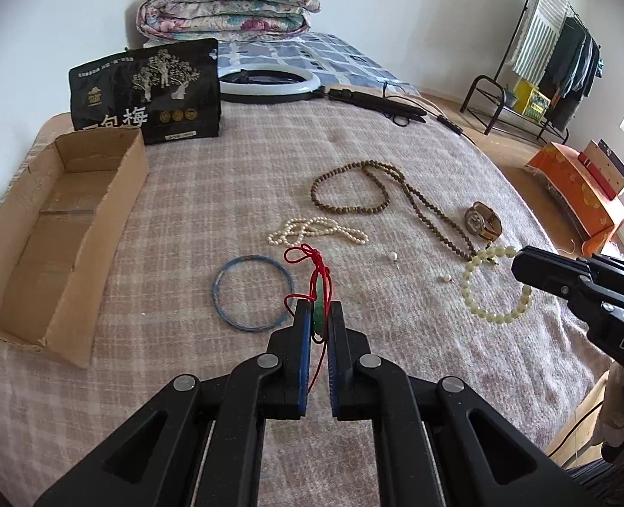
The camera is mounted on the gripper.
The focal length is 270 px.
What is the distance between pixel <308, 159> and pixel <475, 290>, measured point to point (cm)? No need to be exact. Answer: About 26 cm.
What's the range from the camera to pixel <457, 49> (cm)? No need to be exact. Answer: About 133 cm.
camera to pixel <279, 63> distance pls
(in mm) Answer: About 653 mm.
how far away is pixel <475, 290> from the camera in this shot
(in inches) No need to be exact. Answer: About 10 in.
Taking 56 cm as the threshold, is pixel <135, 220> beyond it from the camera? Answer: No.
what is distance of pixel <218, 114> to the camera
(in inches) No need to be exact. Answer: About 12 in.
